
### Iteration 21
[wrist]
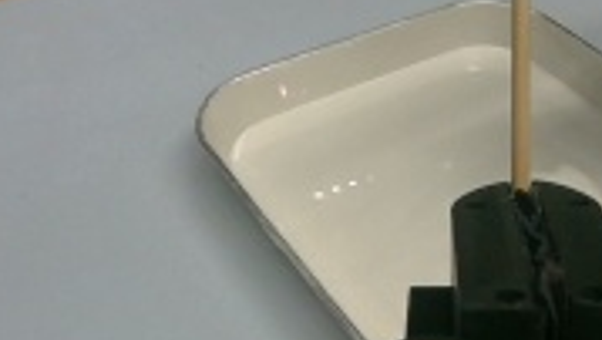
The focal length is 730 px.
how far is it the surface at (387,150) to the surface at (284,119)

roughly 42 mm

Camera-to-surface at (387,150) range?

roughly 266 mm


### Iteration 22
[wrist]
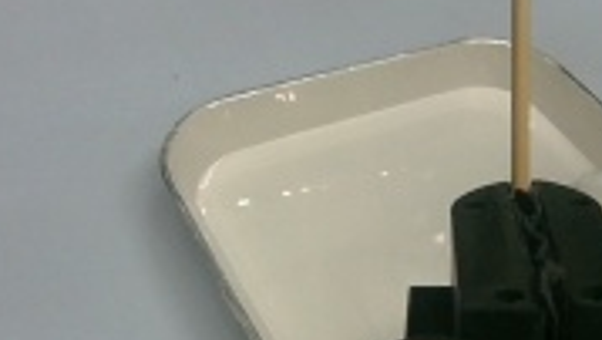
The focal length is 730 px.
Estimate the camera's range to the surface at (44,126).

roughly 263 mm

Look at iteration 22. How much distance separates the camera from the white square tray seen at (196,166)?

roughly 241 mm

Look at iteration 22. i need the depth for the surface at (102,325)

roughly 208 mm

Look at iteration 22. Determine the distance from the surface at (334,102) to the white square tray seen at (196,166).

roughly 54 mm

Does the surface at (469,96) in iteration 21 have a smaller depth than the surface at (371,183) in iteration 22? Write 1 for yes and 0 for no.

0

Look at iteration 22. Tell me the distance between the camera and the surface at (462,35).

roughly 314 mm

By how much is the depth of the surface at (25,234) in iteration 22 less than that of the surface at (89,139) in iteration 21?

54 mm

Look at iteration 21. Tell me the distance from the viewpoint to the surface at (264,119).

roughly 280 mm

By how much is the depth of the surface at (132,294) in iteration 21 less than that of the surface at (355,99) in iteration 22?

37 mm

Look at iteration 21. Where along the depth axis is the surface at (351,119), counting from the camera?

roughly 280 mm

